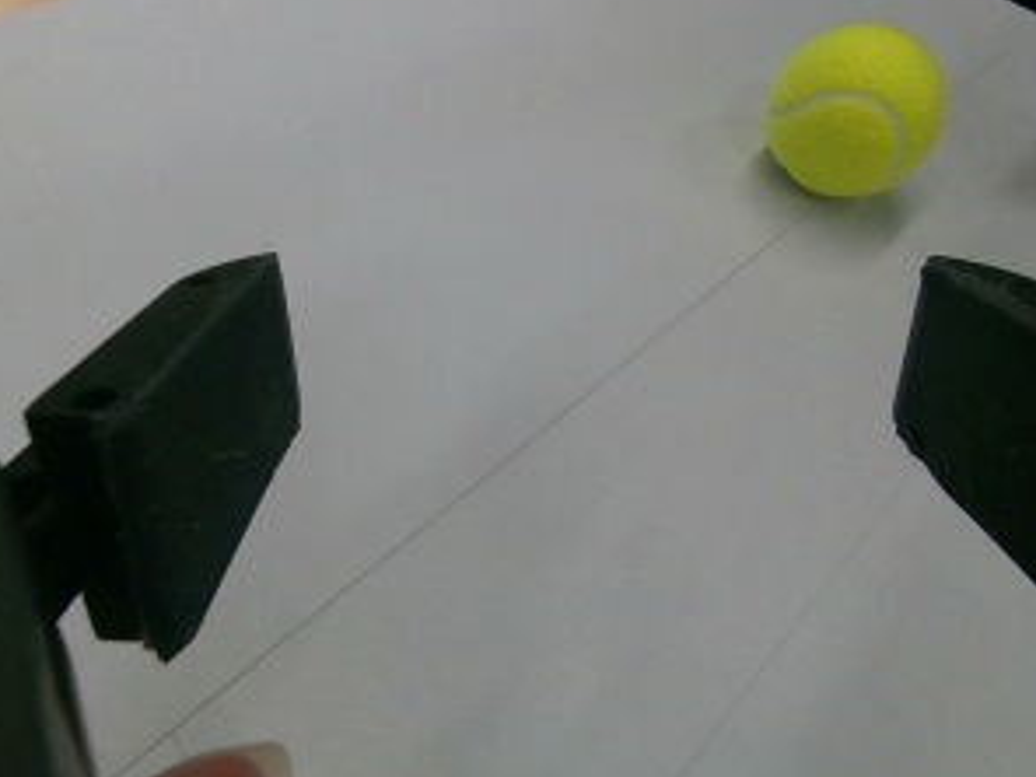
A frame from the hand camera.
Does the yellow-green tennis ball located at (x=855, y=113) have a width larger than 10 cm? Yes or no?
no
